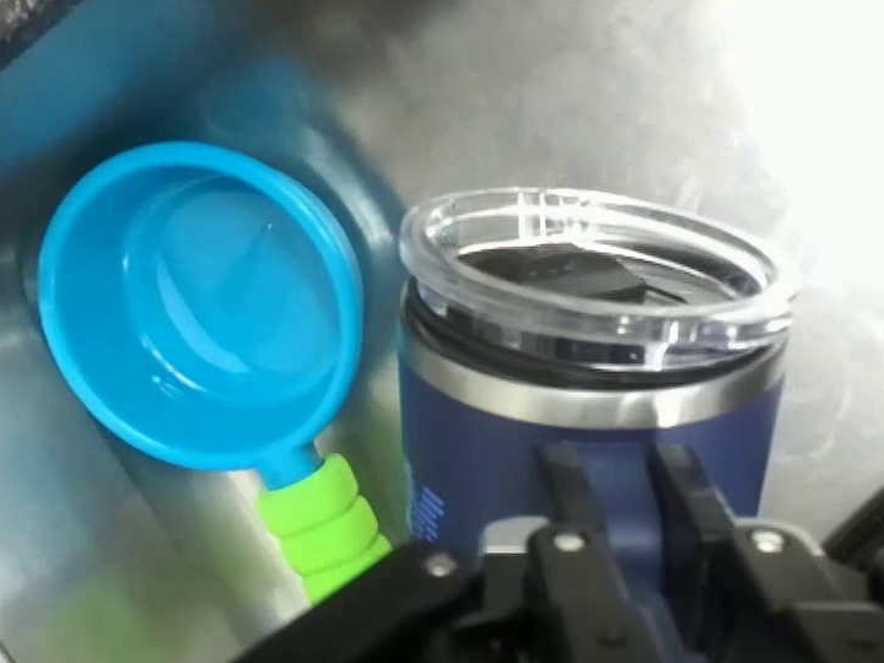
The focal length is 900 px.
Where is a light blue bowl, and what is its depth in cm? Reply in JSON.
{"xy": [199, 276], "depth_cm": 35.8}
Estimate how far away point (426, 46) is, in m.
0.320
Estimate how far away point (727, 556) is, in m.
0.126
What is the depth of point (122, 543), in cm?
34.4
